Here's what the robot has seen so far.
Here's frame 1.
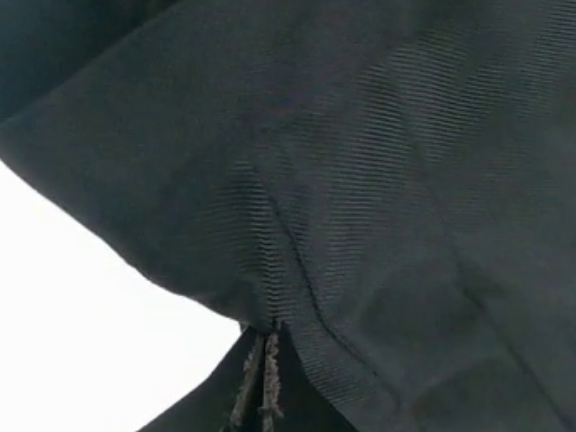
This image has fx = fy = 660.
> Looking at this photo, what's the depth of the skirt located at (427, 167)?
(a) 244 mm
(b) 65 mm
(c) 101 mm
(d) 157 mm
(a) 244 mm
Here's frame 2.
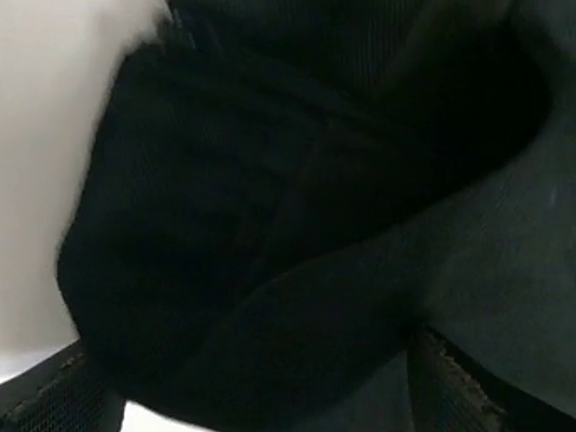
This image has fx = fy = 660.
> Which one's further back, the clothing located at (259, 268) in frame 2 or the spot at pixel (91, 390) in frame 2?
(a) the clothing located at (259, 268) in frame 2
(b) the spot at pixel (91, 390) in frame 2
(a) the clothing located at (259, 268) in frame 2
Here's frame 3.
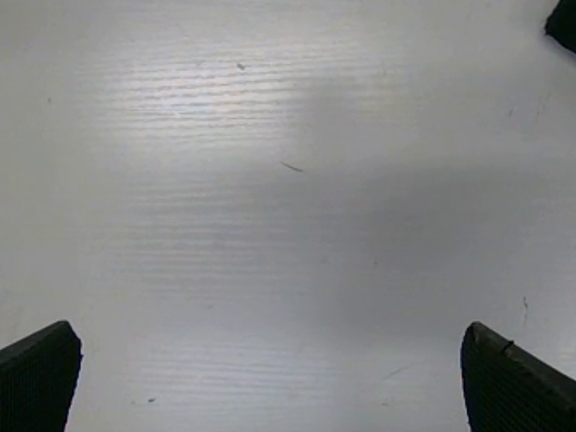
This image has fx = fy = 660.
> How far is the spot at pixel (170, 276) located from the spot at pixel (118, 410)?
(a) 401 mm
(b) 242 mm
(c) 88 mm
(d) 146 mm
(c) 88 mm
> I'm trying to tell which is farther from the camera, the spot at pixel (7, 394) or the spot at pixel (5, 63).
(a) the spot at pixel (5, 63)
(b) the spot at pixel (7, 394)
(a) the spot at pixel (5, 63)
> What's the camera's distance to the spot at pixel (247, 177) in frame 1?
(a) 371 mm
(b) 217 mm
(b) 217 mm
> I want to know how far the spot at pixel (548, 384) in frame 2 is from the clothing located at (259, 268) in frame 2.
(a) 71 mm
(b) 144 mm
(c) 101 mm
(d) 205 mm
(c) 101 mm
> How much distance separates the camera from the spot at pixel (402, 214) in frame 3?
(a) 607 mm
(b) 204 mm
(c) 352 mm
(c) 352 mm
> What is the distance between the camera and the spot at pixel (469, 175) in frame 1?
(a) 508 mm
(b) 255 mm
(b) 255 mm
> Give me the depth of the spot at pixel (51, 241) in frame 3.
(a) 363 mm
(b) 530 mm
(a) 363 mm
